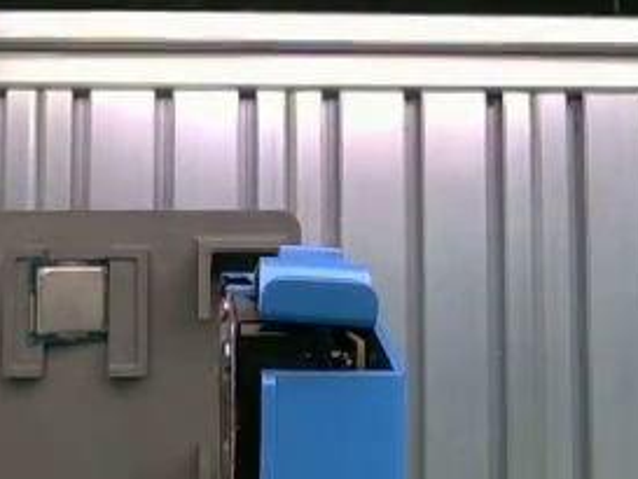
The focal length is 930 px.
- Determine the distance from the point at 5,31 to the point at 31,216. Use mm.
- 89mm
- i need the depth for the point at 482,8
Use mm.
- 1260mm
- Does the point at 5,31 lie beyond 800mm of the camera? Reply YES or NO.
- NO
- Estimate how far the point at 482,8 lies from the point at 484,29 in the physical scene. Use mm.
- 852mm
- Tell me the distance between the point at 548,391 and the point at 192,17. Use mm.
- 244mm
